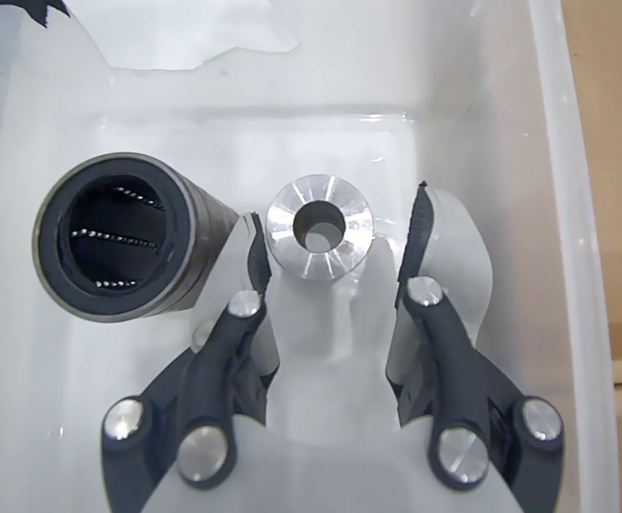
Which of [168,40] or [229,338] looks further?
[168,40]

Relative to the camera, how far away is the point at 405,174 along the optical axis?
0.172 m

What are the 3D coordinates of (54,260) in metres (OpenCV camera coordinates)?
(-0.077, 0.001, 0.111)

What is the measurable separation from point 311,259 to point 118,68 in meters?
0.120

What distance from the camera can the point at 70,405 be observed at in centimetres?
17.9

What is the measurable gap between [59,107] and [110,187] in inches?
3.76

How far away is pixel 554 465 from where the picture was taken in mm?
61

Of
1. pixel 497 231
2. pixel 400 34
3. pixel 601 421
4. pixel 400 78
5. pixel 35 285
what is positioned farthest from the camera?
pixel 35 285

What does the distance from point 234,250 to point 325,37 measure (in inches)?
3.46

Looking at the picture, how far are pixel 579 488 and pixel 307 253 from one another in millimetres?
94

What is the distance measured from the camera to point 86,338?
181 millimetres

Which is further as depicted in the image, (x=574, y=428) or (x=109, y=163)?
(x=109, y=163)

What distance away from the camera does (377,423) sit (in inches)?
6.61

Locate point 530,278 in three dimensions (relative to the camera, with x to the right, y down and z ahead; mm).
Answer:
(56, 6, 83)

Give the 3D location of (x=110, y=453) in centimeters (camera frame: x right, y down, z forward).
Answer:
(-3.8, 3.7, 7.1)

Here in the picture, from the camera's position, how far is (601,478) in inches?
2.64

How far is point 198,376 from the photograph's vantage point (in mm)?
77

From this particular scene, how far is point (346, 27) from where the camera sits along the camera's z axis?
118mm

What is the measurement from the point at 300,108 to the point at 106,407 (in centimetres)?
17.3

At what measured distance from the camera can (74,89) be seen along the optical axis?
0.164 meters

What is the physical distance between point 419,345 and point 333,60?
0.119m

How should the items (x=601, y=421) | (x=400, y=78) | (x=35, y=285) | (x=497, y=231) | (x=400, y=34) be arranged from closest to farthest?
(x=601, y=421) < (x=497, y=231) < (x=400, y=34) < (x=400, y=78) < (x=35, y=285)
